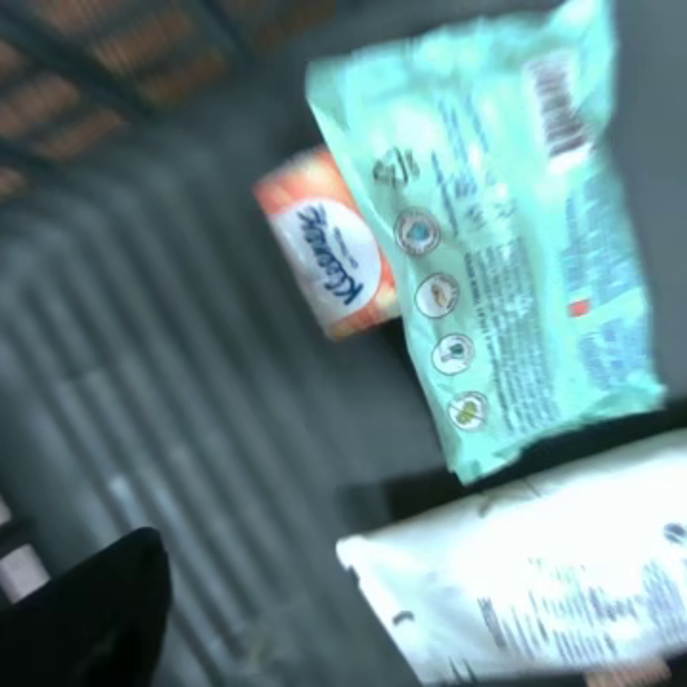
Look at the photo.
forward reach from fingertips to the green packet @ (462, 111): 9.1 centimetres.
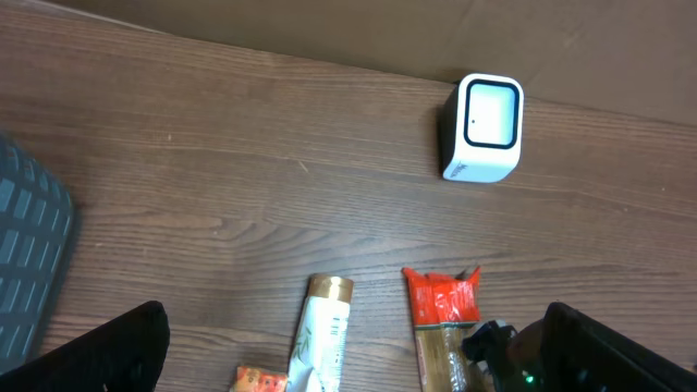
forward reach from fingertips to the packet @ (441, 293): 26.7 centimetres.
